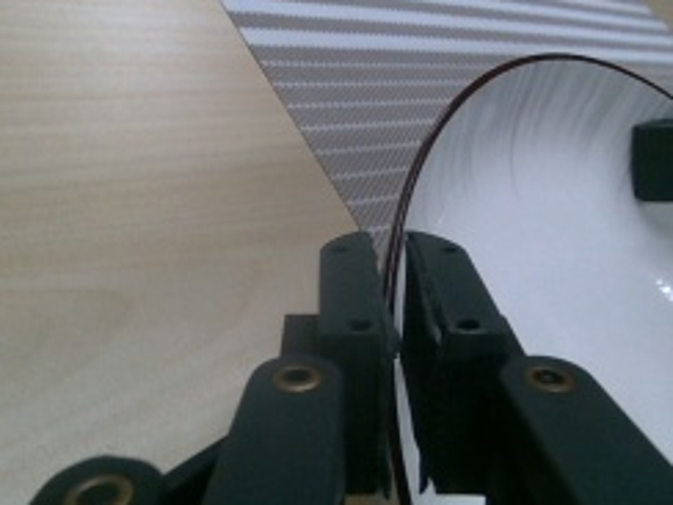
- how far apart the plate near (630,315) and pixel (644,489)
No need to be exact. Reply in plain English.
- The distance is about 152 mm.
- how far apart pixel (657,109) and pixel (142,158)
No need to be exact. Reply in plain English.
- The distance is about 161 mm.
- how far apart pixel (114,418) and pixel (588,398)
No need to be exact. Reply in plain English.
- The distance is about 115 mm.
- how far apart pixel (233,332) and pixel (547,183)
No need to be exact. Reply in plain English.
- The distance is about 102 mm.
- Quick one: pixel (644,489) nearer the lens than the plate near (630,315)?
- yes
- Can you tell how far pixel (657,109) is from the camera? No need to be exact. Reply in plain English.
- That's 179 mm.
